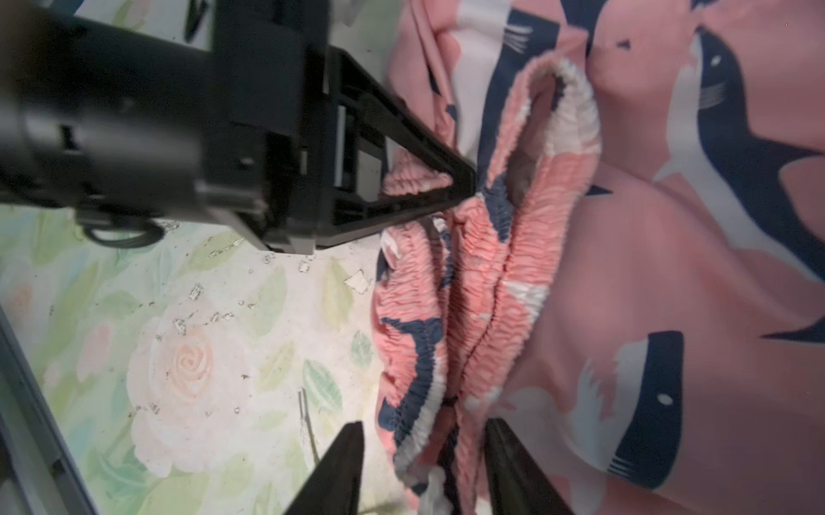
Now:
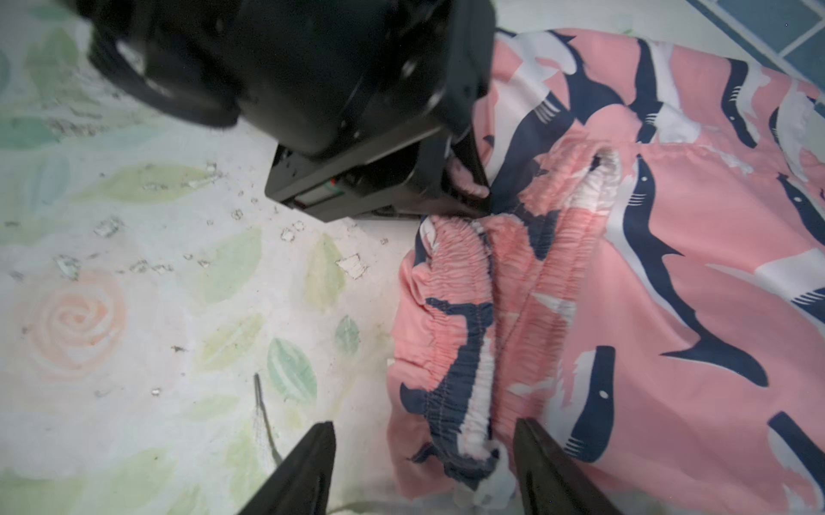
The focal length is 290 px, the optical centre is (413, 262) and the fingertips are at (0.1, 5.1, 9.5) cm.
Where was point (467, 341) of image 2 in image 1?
[417, 361]
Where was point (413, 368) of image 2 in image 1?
[389, 384]
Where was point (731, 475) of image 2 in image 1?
out of view
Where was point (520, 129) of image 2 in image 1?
[497, 74]
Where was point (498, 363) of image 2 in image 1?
[463, 374]
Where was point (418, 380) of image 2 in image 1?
[390, 396]
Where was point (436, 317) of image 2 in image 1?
[391, 337]
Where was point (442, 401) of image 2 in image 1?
[400, 420]
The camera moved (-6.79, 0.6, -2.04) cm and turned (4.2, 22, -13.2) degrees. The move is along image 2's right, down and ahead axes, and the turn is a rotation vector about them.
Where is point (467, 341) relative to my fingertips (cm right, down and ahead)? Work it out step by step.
In image 1: (417, 361)
Lens distortion: small
With the camera's turn undone = (417, 361) rotated by (-4.2, -22, 13.2) degrees = (270, 380)
Disparity in x = 270 − 467 = -197 px
Pixels from centre = 270 − 413 = -143 px
Depth = (focal length × move right − pixels from centre × move ahead) / disparity = (290 × (-6.79) − (-143) × (-2.04)) / (-197) = (-1969.1 − 291.72) / (-197) = -2260.82 / (-197) = 11.5 cm
Right of the camera ≈ 2.1 cm
Down from the camera ≈ 2.9 cm
From the fingertips = (right, down, depth) − fingertips = (2.1, 2.9, 11.5) − (0.1, 5.1, 9.5) = (2.0, -2.2, 2.0) cm
Would closing now pinch that exact spot? no
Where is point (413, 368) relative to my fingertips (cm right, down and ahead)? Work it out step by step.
In image 1: (389, 384)
Lens distortion: small
With the camera's turn undone = (389, 384) rotated by (-4.2, -22, 13.2) degrees = (228, 405)
Disparity in x = 228 − 413 = -185 px
Pixels from centre = 228 − 413 = -185 px
Depth = (focal length × move right − pixels from centre × move ahead) / disparity = (290 × (-6.79) − (-185) × (-2.04)) / (-185) = (-1969.1 − 377.4) / (-185) = -2346.5 / (-185) = 12.7 cm
Right of the camera ≈ 0.0 cm
Down from the camera ≈ 4.3 cm
From the fingertips = (right, down, depth) − fingertips = (0.0, 4.3, 12.7) − (0.1, 5.1, 9.5) = (-0.1, -0.8, 3.2) cm
Would closing now pinch that exact spot? no
